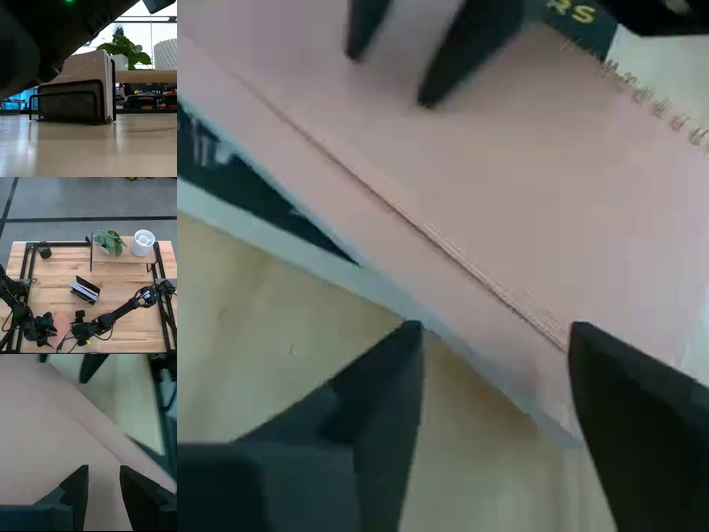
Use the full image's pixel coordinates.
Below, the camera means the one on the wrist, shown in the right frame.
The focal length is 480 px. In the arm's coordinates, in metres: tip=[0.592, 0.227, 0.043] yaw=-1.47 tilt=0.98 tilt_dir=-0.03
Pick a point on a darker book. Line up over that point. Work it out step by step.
Darker book: pixel (185, 148)
Spot straight below the gripper: (493, 376)
Offset right in the picture ≈ -0.091 m
Offset up in the picture ≈ 0.060 m
Picture right, in the arm's axes = (cos(yaw), sin(yaw)) = (cos(-1.47), sin(-1.47)) = (0.101, -0.995)
Picture up, in the arm's axes = (-sin(yaw), cos(yaw)) = (0.995, 0.101)
Move = offset right * picture right + offset up * picture up = -0.091 * (0.101, -0.995) + 0.060 * (0.995, 0.101) = (0.051, 0.097) m
Goal = tip + move = (0.592, 0.227) + (0.051, 0.097) = (0.643, 0.324) m
Distance to move = sqrt(0.051^2 + 0.097^2) = 0.110 m
Lined up before moving (within 0.02 m)? 0.110 >= 0.02, so no
